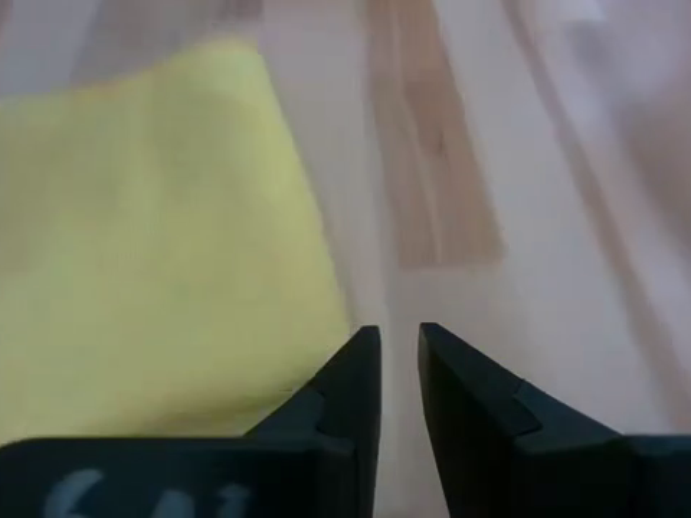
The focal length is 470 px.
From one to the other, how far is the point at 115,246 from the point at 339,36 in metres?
0.149

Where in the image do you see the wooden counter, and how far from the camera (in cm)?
[580, 202], 17.6 cm

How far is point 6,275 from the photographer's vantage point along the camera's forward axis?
0.525 feet

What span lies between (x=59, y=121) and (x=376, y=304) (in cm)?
14.6

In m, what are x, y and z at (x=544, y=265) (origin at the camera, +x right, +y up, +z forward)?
(0.070, -0.002, 0.161)

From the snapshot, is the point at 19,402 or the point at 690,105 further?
the point at 690,105

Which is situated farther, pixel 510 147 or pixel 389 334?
pixel 510 147

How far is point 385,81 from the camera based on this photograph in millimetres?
215

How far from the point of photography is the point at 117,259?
0.161 metres

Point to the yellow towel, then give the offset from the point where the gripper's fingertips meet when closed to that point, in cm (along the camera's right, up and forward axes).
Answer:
(91, 259), offset (-10.0, 2.0, 5.3)

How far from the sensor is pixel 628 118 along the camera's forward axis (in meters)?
0.200

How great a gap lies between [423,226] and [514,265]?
35 mm

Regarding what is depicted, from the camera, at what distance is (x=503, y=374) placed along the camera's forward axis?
76mm

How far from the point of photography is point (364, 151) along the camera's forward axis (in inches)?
7.51

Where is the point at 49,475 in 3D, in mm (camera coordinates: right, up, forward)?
(-23, -17, 36)

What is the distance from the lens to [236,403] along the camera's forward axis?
0.139 meters

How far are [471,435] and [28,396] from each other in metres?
0.135

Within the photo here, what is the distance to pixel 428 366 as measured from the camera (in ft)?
0.305
